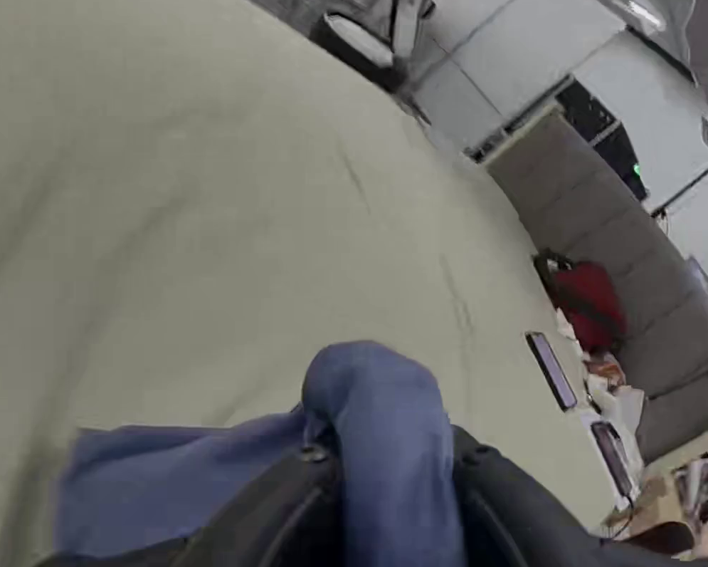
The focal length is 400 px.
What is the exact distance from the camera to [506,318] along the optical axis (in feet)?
2.215

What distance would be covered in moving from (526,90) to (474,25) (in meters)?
0.962

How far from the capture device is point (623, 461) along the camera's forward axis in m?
0.652

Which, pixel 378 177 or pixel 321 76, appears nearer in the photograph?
pixel 378 177

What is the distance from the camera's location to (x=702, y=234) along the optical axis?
4.792 meters

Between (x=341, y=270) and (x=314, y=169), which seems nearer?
(x=341, y=270)

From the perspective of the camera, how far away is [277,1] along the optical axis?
265.6cm

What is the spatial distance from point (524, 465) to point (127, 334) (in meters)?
0.451

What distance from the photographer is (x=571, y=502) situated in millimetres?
462

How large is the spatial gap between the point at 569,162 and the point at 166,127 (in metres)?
1.184

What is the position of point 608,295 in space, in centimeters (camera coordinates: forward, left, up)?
(87.9, -63.2, -4.1)

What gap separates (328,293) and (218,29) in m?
0.515

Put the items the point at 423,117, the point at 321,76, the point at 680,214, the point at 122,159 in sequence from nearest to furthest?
the point at 122,159 → the point at 321,76 → the point at 423,117 → the point at 680,214

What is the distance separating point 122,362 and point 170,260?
9.2 cm

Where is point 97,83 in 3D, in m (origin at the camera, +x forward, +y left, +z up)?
(0.312, 0.255, 0.186)

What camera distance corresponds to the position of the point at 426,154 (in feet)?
3.098

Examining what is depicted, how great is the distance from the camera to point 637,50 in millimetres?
5510

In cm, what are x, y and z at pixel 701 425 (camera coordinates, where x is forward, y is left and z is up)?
(68.5, -81.3, -36.3)

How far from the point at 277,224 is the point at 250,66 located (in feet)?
1.114

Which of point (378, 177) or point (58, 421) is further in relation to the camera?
point (378, 177)

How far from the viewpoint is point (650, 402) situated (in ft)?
2.598

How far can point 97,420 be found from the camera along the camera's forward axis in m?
0.183

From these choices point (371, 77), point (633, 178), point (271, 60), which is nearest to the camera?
point (271, 60)
